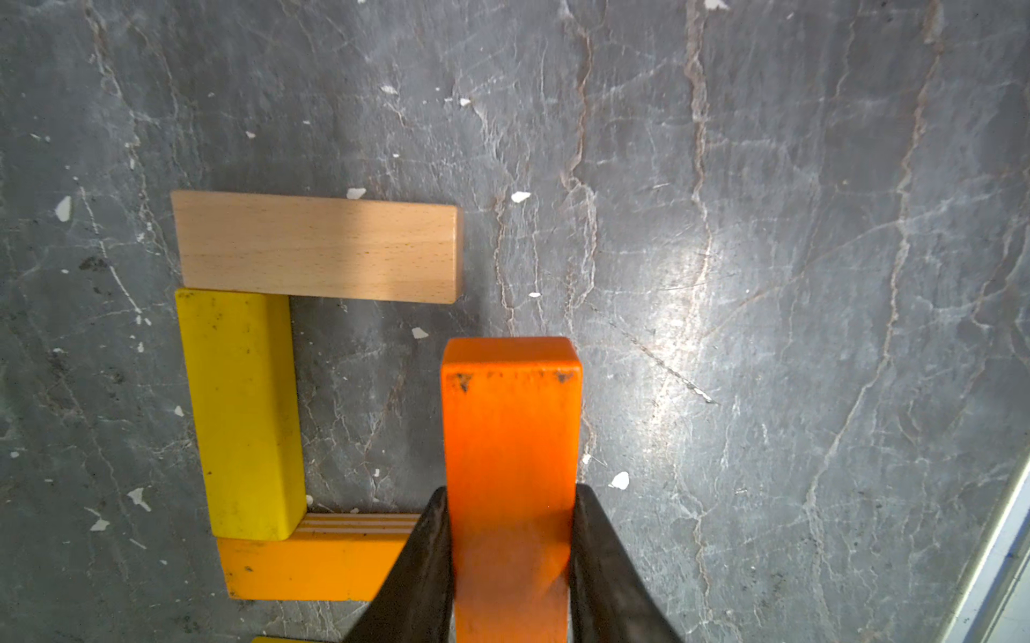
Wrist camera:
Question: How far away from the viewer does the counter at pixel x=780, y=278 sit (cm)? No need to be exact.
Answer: roughly 13 cm

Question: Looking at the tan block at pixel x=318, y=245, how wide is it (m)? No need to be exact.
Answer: roughly 0.03 m

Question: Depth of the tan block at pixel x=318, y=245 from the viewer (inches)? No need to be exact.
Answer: roughly 4 in

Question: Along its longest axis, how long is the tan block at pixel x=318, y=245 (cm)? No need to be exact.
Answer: roughly 9 cm

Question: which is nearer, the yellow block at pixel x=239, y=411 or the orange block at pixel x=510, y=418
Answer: the orange block

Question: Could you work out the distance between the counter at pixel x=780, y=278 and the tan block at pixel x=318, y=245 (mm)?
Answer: roughly 155 mm

